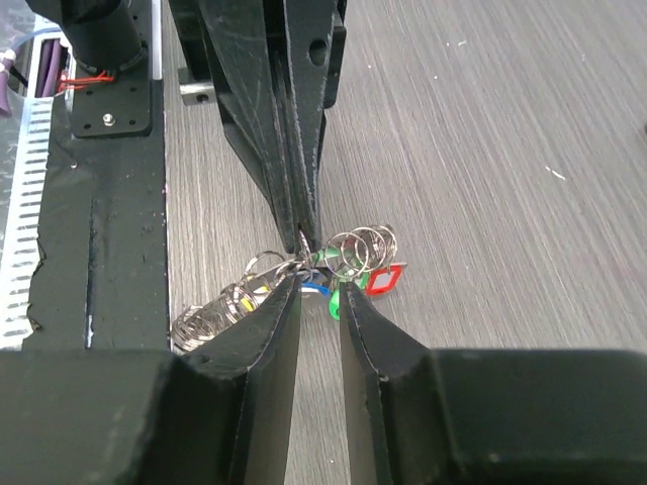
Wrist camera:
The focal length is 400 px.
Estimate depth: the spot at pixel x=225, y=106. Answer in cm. approximately 17.9cm
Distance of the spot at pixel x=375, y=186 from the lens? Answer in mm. approximately 366mm
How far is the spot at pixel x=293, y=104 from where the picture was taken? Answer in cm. approximately 15.1cm
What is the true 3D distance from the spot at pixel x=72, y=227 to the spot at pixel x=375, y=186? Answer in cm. approximately 26.2cm
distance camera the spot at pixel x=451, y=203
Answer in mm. approximately 364mm
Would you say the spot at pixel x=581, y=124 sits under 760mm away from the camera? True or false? true
